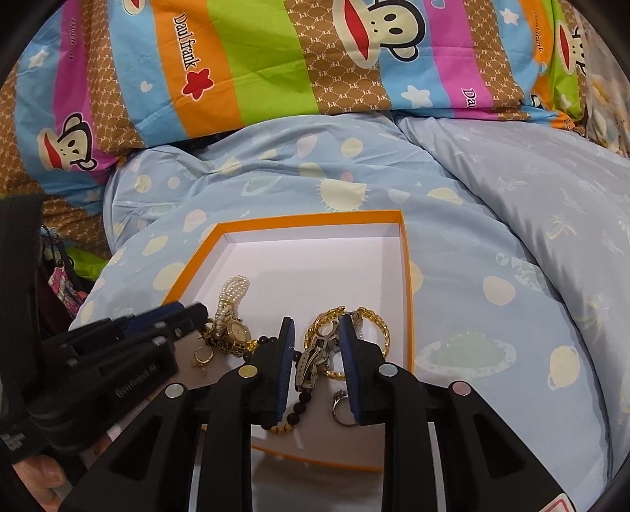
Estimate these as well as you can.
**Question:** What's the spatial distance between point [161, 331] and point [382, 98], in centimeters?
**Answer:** 50.2 cm.

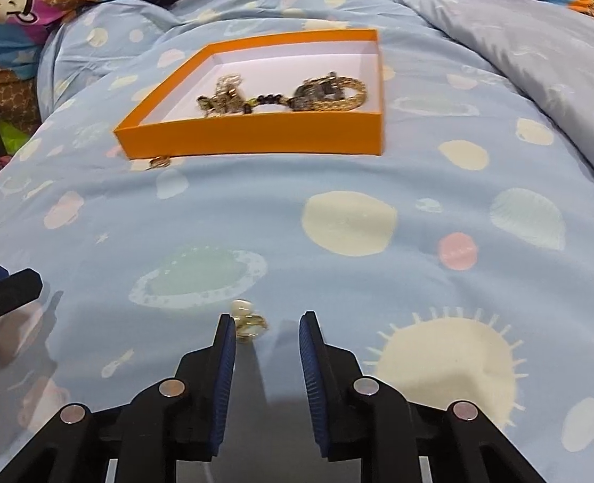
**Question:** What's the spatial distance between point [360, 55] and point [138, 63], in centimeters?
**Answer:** 36.2 cm.

